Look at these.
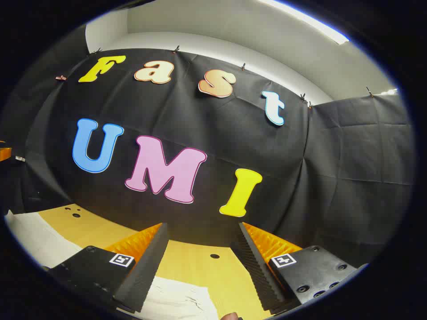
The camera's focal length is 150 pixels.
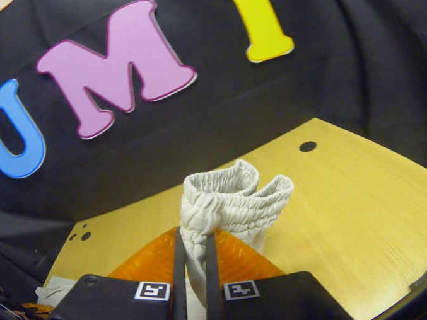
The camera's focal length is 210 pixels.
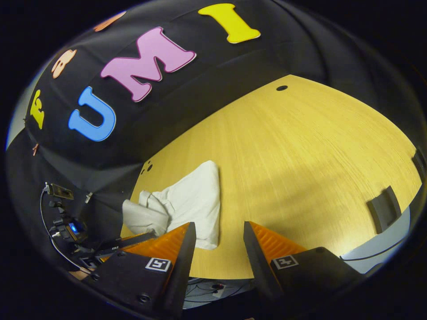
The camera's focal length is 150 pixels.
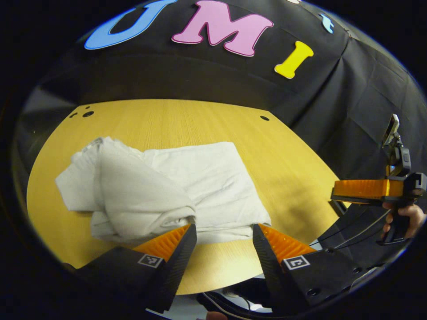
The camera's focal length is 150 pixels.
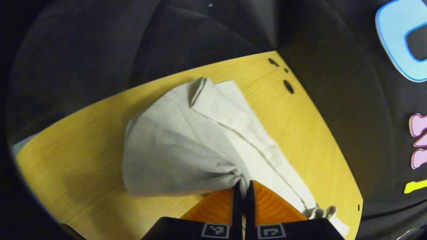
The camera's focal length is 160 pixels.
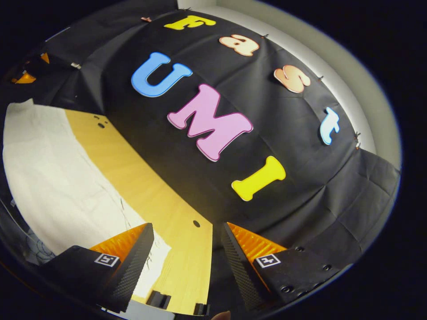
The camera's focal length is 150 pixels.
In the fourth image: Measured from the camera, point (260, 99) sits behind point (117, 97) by fifteen centimetres.
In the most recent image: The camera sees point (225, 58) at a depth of fifty-seven centimetres.
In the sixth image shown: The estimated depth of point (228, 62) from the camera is fifty-seven centimetres.
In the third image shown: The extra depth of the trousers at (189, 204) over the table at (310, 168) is twelve centimetres.
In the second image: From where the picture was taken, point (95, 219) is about seventy centimetres away.
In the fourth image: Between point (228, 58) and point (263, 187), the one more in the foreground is point (263, 187).
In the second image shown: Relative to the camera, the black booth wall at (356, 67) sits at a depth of fifty-three centimetres.
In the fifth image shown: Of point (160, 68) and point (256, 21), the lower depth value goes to point (256, 21).
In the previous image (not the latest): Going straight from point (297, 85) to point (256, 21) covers thirty centimetres.
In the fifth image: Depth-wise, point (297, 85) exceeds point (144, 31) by thirteen centimetres.
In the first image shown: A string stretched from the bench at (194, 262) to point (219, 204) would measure thirty-eight centimetres.
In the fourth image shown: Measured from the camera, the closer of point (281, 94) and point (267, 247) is point (267, 247).
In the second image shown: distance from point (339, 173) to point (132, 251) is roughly fifty-seven centimetres
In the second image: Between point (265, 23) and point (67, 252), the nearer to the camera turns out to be point (265, 23).
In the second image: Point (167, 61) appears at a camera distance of forty-two centimetres.
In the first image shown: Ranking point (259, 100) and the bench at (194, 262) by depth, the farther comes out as point (259, 100).
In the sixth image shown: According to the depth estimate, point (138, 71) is fifty-nine centimetres from the camera.
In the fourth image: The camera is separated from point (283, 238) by ten centimetres.
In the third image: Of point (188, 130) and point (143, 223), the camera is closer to point (143, 223).
